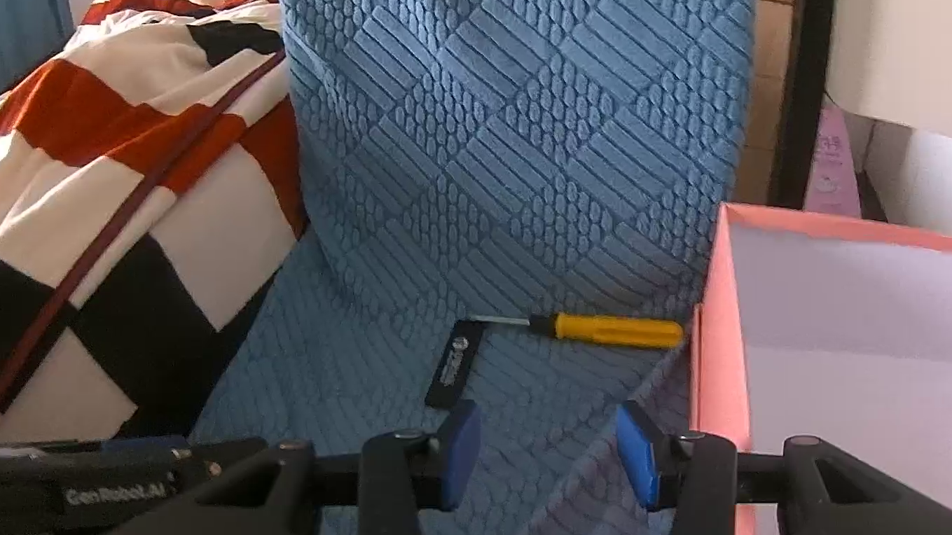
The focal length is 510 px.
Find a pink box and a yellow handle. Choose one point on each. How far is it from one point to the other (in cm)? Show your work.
Pink box: pixel (944, 358), depth: about 32.7 cm
Yellow handle: pixel (606, 330), depth: about 37.4 cm
Difference across the image: about 28.6 cm
Depth difference = 37.4 - 32.7 = 4.7 cm
Straight-line distance = sqrt(difference across the image^2 + depth difference^2) = sqrt(28.6^2 + 4.7^2) = 29.0 cm
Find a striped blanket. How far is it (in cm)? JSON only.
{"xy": [131, 358], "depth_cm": 27.0}
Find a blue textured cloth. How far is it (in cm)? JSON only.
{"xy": [520, 61], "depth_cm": 32.1}
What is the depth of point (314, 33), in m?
0.327
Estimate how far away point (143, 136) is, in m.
0.295
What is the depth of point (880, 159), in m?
1.089
